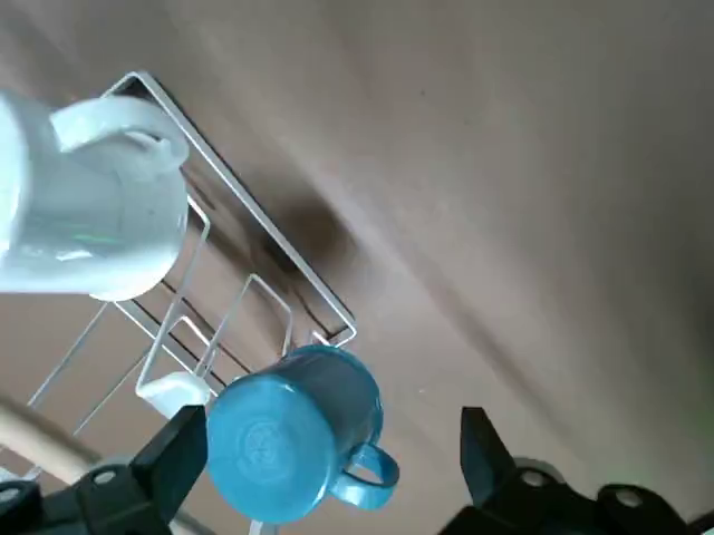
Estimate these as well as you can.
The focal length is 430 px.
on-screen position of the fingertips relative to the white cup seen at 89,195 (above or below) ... below
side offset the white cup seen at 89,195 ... 80 millimeters to the left
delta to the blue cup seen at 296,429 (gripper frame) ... 19 millimeters to the left, 20 millimeters down, 27 millimeters forward
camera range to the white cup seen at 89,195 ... 141 millimeters
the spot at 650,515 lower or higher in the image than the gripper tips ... lower
